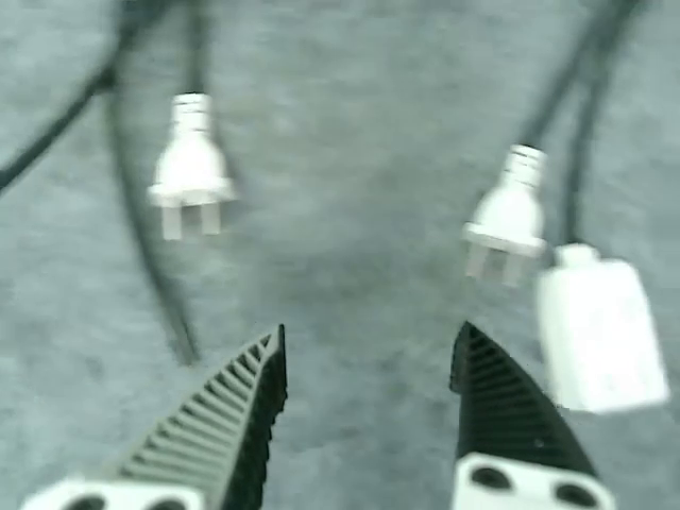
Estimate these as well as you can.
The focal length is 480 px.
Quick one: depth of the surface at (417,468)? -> 0.173 metres
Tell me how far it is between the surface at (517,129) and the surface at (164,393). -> 0.148 metres
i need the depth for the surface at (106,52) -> 0.159 metres
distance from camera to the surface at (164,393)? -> 0.165 metres
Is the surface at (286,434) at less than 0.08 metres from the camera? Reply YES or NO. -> NO
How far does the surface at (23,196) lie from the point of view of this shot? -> 0.157 metres
